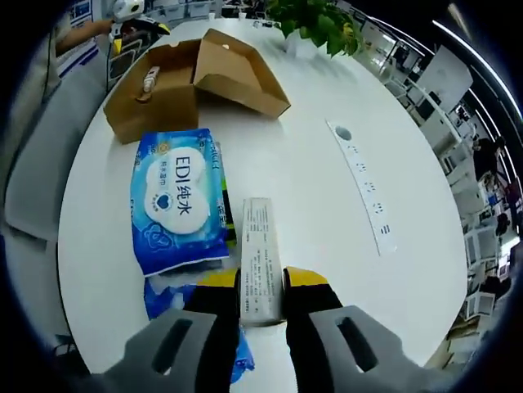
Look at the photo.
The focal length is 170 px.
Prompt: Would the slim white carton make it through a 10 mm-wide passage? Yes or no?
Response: No

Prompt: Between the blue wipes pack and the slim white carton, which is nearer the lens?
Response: The slim white carton

